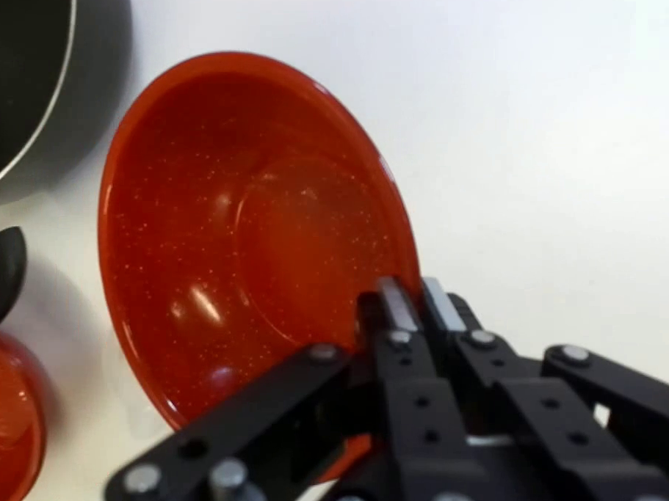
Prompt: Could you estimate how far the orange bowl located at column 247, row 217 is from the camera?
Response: 25.8 cm.

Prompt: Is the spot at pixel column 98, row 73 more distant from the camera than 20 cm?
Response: Yes.

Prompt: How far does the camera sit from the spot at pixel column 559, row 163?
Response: 36.4 cm.

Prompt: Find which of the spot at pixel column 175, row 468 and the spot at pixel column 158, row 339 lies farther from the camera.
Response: The spot at pixel column 158, row 339.

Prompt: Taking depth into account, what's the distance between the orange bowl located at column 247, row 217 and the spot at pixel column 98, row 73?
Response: 14.2 cm.

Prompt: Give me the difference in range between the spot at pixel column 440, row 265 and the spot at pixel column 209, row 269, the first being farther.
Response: 11.6 cm.

